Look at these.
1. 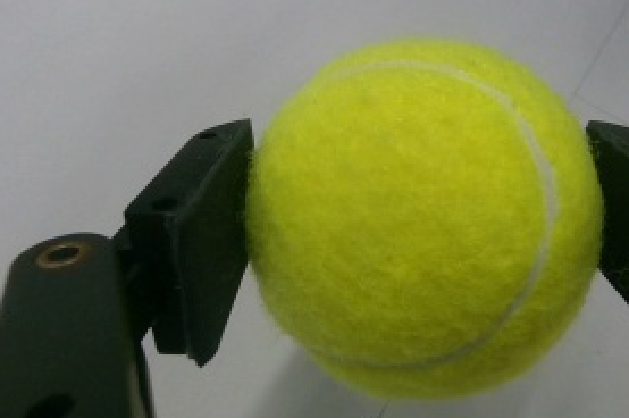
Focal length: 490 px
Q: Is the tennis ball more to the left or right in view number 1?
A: right
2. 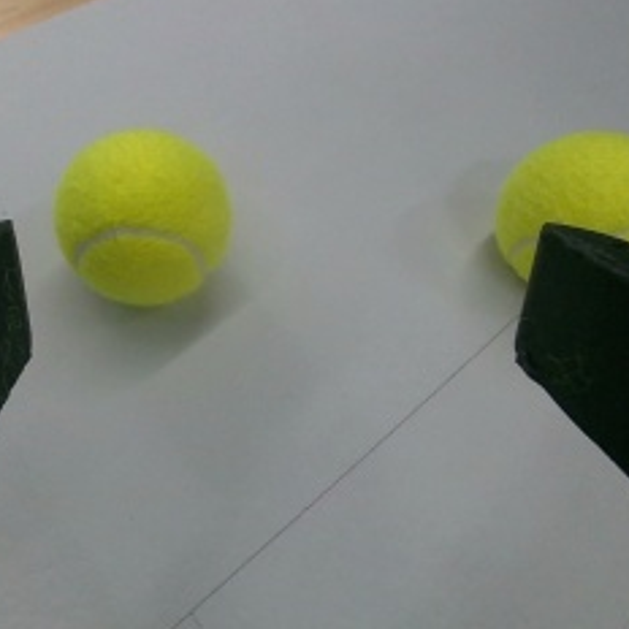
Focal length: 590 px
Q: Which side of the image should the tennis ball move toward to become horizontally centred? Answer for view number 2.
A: right
